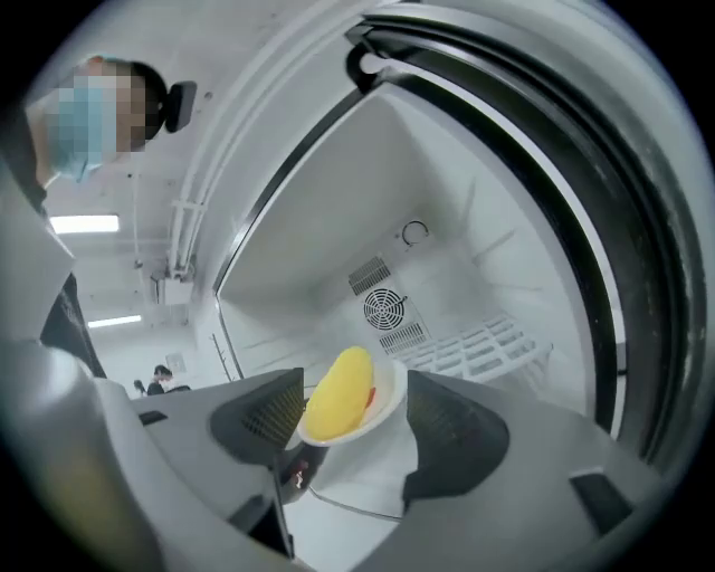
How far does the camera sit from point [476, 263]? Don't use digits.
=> twenty-one centimetres
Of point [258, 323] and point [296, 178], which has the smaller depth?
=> point [296, 178]
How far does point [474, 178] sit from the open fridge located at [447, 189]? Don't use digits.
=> seven centimetres
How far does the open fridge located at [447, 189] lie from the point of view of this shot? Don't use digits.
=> fourteen centimetres
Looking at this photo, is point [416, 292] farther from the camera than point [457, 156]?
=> yep
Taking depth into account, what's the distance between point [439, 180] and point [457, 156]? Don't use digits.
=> seven centimetres
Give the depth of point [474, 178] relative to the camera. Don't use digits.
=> eight centimetres
